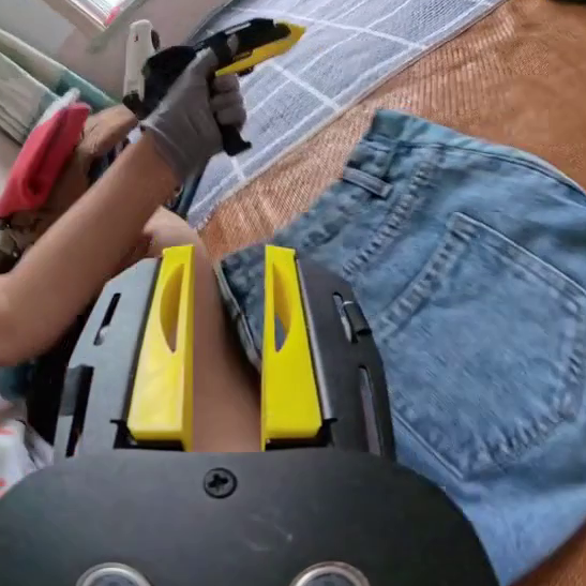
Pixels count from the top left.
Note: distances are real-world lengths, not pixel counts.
Prompt: distance point <14, 45> and point <419, 40>
Response: ~165.1 cm

Prompt: which one closer to camera, point <72, 44> or point <419, 40>?
Response: Point <419, 40>

Prompt: Tell me how far into the scene point <14, 45> sits, measured from the camera.
Response: ~65.7 cm

Prompt: Which one's nearer, point <138, 207> or point <486, 166>?
Response: Point <486, 166>

